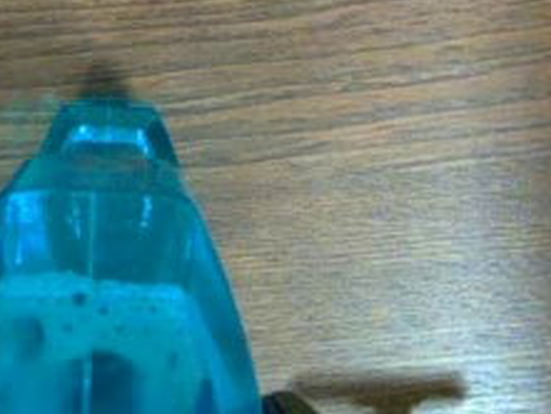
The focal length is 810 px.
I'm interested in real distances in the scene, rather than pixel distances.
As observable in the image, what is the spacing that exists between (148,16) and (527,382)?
0.462ft

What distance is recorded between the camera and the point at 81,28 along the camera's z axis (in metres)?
0.195

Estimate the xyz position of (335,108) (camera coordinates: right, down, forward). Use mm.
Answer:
(14, -25, 213)

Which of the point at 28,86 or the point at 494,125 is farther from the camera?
the point at 494,125

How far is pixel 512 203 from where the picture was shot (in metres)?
0.227

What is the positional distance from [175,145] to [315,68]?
0.132 feet

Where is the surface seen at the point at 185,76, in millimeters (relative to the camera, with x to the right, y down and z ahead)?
(-23, -33, 203)

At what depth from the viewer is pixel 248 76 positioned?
206 millimetres

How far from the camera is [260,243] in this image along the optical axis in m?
0.216

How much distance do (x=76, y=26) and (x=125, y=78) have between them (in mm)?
18

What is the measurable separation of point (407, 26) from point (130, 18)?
0.069 m

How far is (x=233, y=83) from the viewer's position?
8.12 inches

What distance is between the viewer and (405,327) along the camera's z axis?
229mm

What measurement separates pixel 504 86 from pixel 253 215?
0.071 meters

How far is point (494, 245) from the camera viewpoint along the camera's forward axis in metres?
0.229

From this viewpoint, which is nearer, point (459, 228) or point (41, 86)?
point (41, 86)

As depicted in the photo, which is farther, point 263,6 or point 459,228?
point 459,228

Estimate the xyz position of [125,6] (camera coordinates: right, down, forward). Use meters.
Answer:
(-0.037, -0.050, 0.197)

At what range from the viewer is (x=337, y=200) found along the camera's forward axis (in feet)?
0.716

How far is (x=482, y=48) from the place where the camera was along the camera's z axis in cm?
21.7

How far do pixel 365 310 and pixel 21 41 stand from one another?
114 mm
